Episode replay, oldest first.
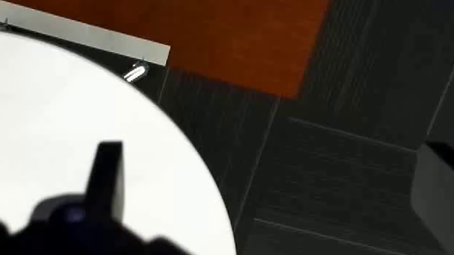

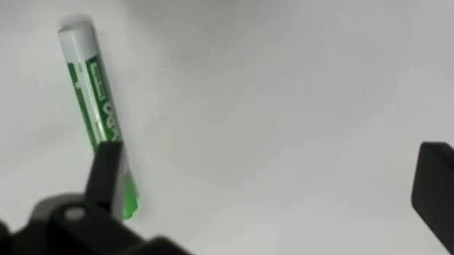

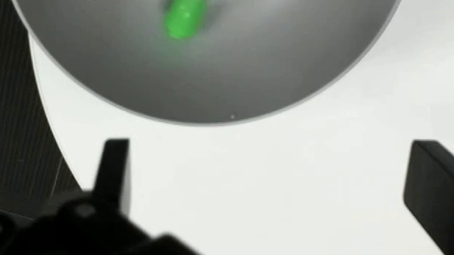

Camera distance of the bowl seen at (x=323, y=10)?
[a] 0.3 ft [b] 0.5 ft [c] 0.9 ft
c
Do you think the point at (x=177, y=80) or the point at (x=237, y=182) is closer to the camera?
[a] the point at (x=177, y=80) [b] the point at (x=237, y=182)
a
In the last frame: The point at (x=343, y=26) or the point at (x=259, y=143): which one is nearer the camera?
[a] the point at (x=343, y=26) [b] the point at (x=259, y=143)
a
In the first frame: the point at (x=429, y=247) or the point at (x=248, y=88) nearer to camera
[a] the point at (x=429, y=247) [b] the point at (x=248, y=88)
b
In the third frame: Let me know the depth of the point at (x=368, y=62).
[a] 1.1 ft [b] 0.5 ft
a
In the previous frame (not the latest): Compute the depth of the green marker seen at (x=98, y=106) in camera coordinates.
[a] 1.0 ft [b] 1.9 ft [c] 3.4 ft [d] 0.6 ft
a
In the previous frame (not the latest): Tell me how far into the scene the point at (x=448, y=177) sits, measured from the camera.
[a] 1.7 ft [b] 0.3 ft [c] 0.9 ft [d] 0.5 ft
d
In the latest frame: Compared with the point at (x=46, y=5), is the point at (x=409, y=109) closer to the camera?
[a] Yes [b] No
b
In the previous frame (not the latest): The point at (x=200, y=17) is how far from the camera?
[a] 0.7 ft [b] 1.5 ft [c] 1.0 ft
c
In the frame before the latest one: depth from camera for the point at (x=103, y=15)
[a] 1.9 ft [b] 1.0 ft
b
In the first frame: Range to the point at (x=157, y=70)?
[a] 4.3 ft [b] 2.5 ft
a
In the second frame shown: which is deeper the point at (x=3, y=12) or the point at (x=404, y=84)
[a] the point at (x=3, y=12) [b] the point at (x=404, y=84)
b
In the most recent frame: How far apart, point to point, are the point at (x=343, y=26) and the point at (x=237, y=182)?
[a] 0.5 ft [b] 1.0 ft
a
